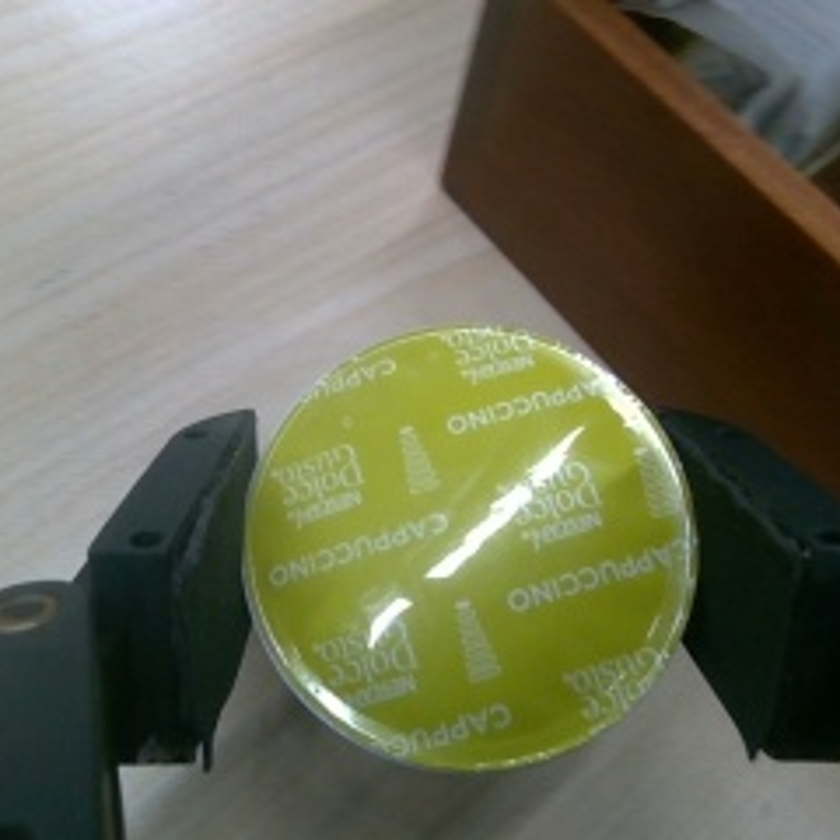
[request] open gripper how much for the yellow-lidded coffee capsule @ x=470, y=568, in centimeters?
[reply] It's about 4.7 cm across.
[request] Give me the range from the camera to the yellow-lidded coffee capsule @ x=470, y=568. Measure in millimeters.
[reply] That's 76 mm.
